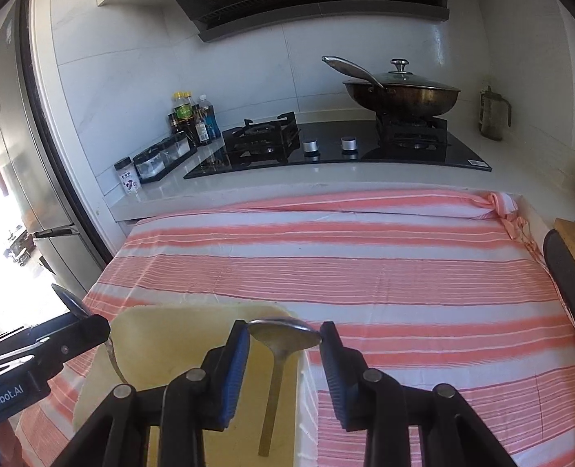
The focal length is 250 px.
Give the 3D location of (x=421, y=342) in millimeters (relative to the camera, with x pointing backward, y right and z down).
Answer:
(-221, 144, 112)

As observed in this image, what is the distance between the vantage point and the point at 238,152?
0.68 metres

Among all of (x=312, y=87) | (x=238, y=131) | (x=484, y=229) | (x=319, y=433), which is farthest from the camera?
(x=312, y=87)

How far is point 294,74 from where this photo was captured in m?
0.81

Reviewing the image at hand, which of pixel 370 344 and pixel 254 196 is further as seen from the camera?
pixel 254 196

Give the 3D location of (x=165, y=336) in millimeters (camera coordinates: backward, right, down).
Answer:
(-171, -98, 80)

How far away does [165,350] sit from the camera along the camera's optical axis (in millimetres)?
173

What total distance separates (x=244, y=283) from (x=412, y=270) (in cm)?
23.4

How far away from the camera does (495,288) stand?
0.803 feet

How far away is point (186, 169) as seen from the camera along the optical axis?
696 millimetres

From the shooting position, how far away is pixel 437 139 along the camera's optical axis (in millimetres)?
528

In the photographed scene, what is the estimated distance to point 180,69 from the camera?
84.0 cm

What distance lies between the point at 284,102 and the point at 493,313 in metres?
0.94

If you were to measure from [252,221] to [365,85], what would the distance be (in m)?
0.40

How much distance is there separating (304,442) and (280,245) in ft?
1.04

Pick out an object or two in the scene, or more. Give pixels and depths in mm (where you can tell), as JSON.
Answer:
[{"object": "fridge", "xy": [22, 162]}, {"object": "covered pan", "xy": [403, 92], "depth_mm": 444}, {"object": "extractor hood", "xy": [320, 12]}, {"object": "gas stove", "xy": [336, 145], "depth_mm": 584}, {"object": "pale yellow square tray", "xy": [189, 317], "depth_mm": 167}, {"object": "smaller spoon", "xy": [285, 332]}]

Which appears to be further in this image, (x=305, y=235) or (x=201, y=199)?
(x=201, y=199)

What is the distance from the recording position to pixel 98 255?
65.0 centimetres
